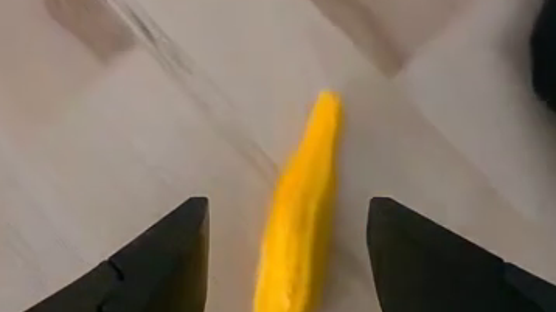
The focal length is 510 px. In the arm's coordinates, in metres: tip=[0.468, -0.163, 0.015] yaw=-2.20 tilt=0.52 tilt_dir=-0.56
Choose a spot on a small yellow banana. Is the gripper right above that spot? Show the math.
Small yellow banana: pixel (298, 225)
Going straight down, the gripper lands at: (295, 224)
Offset right in the image ≈ 0.001 m
Offset up in the image ≈ -0.001 m
Image right, in the arm's axes = (cos(yaw), sin(yaw)) = (cos(-2.20), sin(-2.20)) = (-0.589, -0.808)
Image up, in the arm's axes = (-sin(yaw), cos(yaw)) = (0.808, -0.589)
Move = offset right × image right + offset up × image up = 0.001 × (-0.589, -0.808) + (-0.001) × (0.808, -0.589) = (-0.001, 0.000) m
Goal = tip + move = (0.468, -0.163) + (-0.001, 0.000) = (0.467, -0.163) m
Length of the move = √((-0.001)² + 0.000²) = 0.001 m
Lined up (within 0.02 m)? 0.001 < 0.02, so yes
